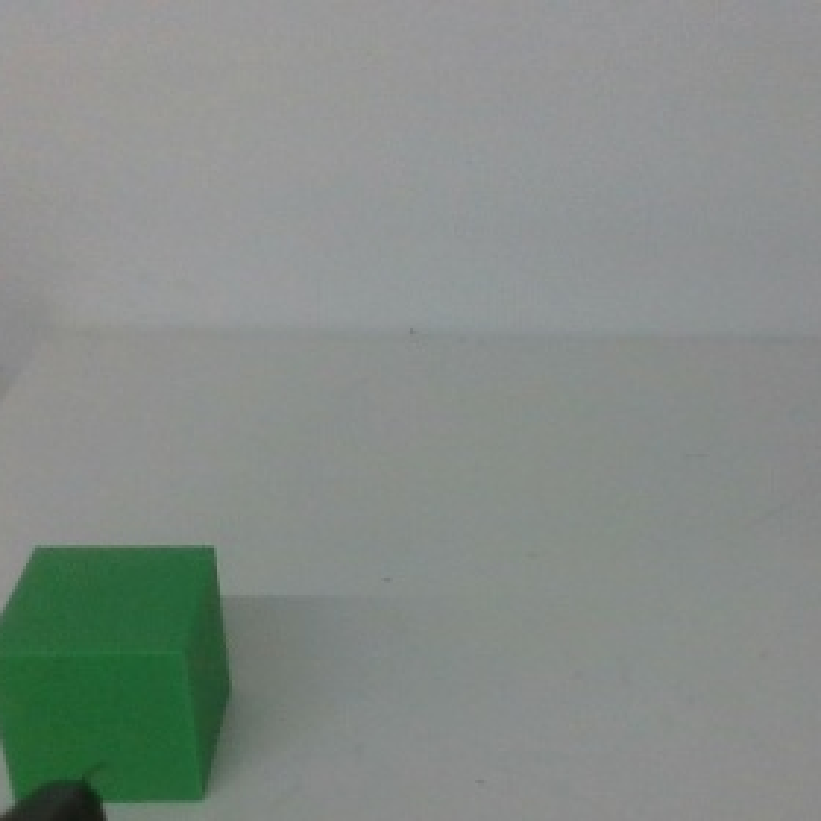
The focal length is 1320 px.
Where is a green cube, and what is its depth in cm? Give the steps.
Location: (109, 672)
Edges: (107, 549), (107, 801)
Span in pixels = 801 - 549 = 252 px
Real span ≈ 7.0 cm
Distance = focal length × real span / span in pixels = 1320 × 7.0 / 252 = 36.7 cm
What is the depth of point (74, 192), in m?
0.608
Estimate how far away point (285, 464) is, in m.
0.533
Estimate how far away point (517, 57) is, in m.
0.573
